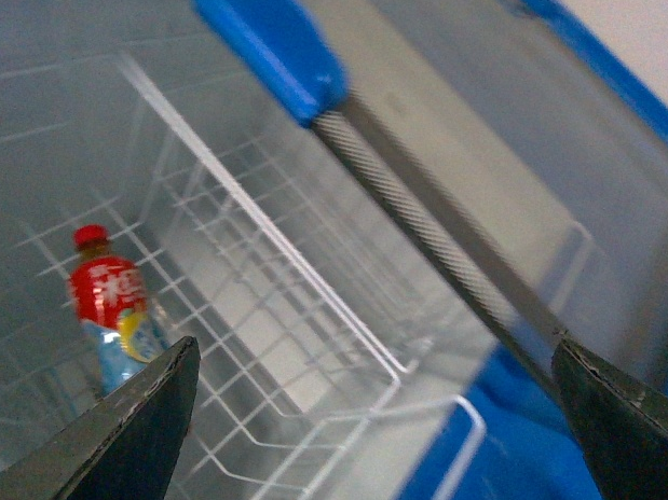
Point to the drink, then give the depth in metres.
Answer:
(110, 318), 0.366 metres

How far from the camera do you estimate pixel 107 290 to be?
1.222ft

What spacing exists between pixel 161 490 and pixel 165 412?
0.053 ft

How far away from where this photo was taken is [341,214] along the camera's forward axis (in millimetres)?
559

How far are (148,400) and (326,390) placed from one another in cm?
47.4

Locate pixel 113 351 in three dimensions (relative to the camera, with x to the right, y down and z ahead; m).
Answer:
(-0.185, 0.086, 0.359)

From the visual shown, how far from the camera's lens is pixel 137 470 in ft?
0.246

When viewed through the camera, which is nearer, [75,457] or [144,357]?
[75,457]

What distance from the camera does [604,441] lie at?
0.267 ft

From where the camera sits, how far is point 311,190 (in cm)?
56.5

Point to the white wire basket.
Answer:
(272, 349)

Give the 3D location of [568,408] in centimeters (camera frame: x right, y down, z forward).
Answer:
(5.2, 3.5, 9.3)

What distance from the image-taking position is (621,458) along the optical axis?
78 millimetres

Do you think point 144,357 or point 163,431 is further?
point 144,357

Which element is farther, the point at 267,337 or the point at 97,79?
the point at 267,337

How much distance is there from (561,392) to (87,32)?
1.207ft

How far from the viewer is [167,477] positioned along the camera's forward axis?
0.284 feet

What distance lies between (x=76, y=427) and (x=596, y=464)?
0.318ft

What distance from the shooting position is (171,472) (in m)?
0.088
